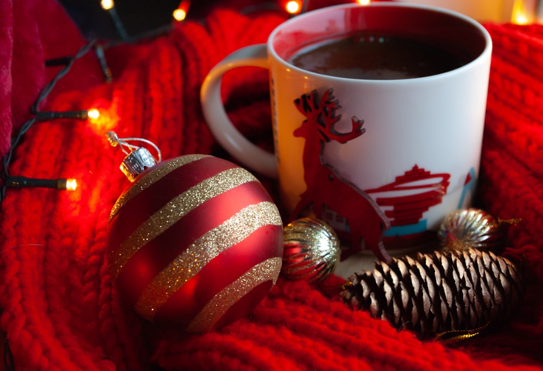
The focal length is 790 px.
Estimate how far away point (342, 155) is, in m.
0.312
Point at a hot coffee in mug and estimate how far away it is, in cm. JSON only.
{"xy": [368, 118], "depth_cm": 30.0}
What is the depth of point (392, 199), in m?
0.316
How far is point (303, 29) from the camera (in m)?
0.354
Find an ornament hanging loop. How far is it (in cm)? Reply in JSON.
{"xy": [134, 155], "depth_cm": 29.7}
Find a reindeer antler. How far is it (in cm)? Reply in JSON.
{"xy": [327, 116], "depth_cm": 30.1}
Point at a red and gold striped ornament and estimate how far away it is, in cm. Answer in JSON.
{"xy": [195, 242], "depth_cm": 26.5}
